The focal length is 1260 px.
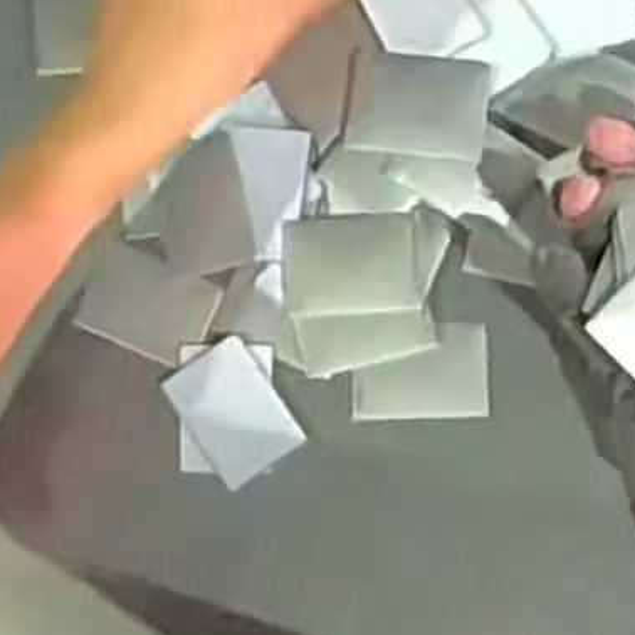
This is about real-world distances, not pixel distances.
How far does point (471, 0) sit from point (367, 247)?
0.09 meters

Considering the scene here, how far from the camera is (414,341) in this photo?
0.45m

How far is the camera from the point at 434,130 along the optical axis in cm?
45.9

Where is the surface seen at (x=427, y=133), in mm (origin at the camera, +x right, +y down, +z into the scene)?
(39, -65, 460)

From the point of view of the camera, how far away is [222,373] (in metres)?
0.46

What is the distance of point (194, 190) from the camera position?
0.47 meters

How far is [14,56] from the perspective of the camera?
490mm

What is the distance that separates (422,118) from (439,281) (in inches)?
2.29

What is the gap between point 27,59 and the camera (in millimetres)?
491

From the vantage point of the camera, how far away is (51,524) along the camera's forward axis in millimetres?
473

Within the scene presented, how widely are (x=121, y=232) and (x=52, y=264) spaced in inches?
3.58

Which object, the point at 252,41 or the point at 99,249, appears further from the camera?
the point at 99,249

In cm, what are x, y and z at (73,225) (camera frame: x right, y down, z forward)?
(-7.3, -2.7, 37.7)

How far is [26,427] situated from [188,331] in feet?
0.24

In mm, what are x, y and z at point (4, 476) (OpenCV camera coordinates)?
(-120, 60, 474)

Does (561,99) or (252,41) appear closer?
(252,41)

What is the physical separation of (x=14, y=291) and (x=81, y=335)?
10.0 cm

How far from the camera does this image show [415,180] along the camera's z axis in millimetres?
460

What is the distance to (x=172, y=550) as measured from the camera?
0.47 meters

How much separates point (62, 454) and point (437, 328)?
0.15 metres

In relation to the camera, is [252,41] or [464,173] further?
[464,173]
